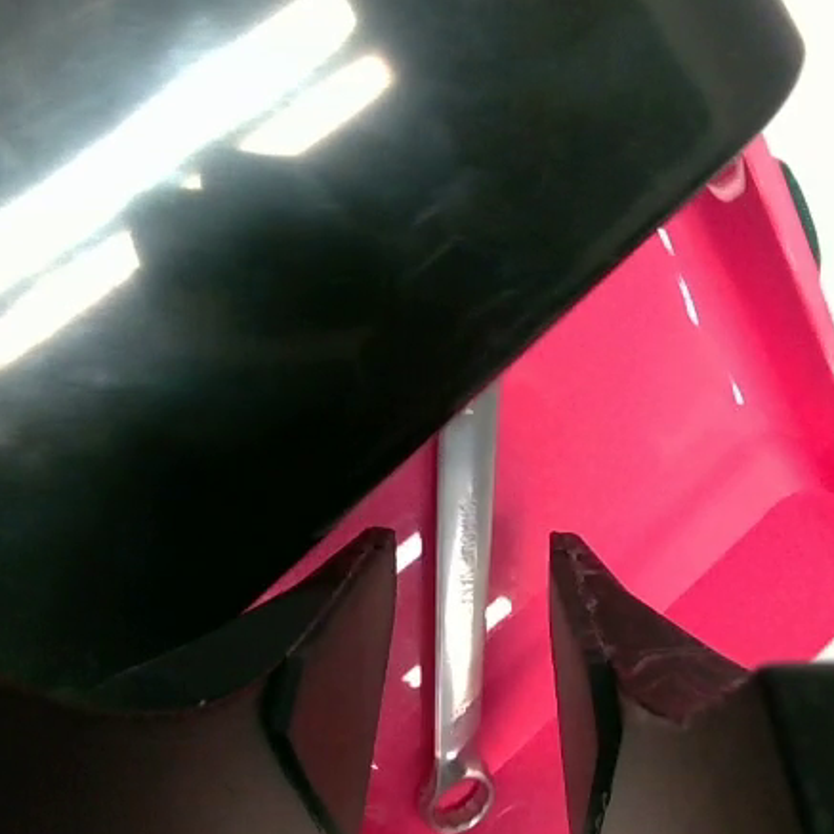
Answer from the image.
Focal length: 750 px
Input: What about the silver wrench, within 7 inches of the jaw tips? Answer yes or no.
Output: yes
